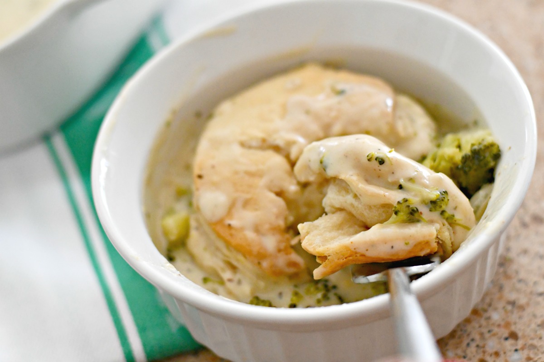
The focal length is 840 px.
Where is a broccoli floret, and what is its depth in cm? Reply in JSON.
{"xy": [466, 159], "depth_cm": 23.8}
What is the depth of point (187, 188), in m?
0.272
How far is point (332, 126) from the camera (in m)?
0.257
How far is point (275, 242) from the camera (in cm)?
24.1
